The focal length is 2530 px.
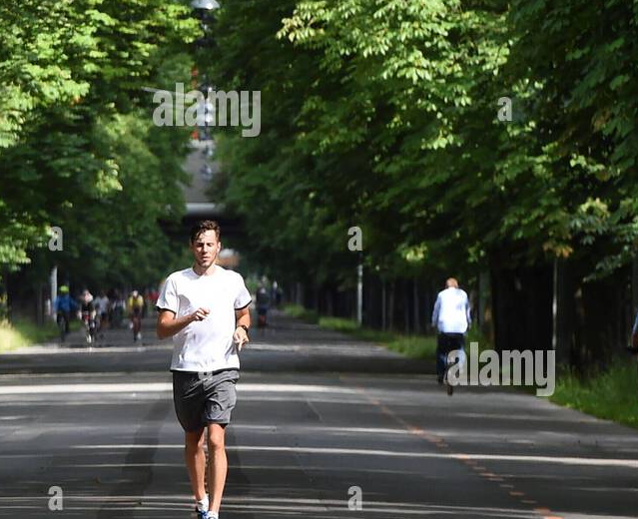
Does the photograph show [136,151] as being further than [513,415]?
Yes

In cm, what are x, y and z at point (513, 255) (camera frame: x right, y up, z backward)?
(361, 9, -4721)

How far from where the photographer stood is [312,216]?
7232cm

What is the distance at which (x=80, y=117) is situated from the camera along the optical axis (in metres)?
51.5

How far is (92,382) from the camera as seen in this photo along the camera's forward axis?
44929 mm

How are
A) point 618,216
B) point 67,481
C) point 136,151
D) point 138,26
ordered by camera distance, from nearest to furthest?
point 67,481 < point 618,216 < point 138,26 < point 136,151

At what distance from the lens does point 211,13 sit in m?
48.6

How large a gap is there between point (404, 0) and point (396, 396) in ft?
21.0

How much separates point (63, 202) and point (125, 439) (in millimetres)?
23832

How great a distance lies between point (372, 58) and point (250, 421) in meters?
12.1

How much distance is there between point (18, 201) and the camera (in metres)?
49.6

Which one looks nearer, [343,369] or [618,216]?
[618,216]

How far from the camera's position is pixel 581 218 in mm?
39444

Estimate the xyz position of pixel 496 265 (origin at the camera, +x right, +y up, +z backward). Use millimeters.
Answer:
(3397, -121, -48650)

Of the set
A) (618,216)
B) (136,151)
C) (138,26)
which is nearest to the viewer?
(618,216)

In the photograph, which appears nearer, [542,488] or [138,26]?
[542,488]

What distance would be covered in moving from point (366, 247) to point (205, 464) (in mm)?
35884

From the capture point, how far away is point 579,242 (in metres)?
42.1

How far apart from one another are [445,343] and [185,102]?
808 inches

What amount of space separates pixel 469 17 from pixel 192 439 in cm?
2586

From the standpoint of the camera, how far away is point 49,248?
63303 mm

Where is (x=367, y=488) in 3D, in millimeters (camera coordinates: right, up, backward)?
(389, -1833, -20379)

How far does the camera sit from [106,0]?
48.2 metres
